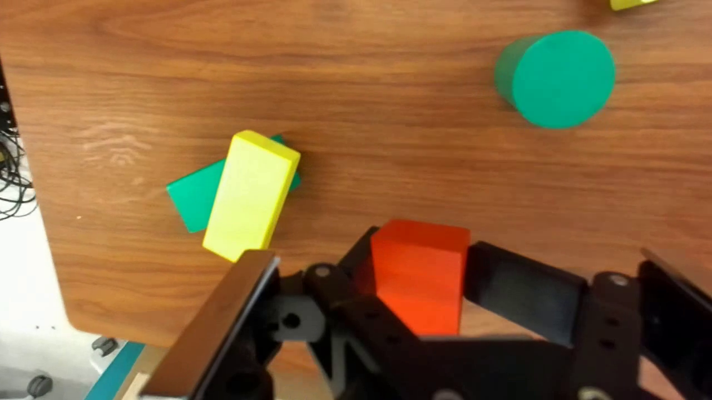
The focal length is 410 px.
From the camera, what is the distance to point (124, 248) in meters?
0.276

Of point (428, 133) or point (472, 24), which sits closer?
point (472, 24)

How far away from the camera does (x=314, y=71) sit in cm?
20.6

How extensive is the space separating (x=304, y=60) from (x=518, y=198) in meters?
0.127

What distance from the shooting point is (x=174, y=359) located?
8.1 centimetres

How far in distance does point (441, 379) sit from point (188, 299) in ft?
0.802

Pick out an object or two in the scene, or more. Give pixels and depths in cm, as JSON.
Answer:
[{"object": "orange block", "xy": [419, 278], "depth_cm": 14.1}]

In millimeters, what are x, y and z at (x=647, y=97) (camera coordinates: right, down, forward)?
(124, -44, 175)

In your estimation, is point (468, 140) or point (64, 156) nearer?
point (468, 140)

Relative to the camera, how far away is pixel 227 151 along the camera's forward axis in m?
0.233

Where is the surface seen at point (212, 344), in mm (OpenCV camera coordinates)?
(-30, 30, 84)

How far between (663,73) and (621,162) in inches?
1.57

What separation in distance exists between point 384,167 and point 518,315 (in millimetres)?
127

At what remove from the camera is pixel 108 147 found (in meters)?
0.252

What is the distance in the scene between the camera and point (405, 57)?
0.193 meters

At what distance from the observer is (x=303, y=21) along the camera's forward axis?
19.9cm

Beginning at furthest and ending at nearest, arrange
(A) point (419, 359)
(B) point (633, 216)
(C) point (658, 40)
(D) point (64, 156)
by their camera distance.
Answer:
(D) point (64, 156) → (B) point (633, 216) → (C) point (658, 40) → (A) point (419, 359)

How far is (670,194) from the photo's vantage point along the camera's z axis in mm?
185
